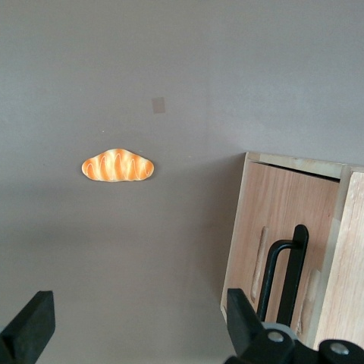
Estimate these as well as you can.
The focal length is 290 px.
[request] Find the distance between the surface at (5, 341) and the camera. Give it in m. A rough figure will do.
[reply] 0.10 m
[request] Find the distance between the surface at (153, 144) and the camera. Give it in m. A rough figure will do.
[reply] 0.58 m
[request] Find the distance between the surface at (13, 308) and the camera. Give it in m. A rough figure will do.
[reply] 0.60 m
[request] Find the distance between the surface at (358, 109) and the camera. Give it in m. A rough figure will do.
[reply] 0.61 m
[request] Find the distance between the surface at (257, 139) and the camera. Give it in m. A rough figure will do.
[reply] 0.60 m
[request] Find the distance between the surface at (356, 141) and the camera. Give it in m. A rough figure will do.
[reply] 0.62 m
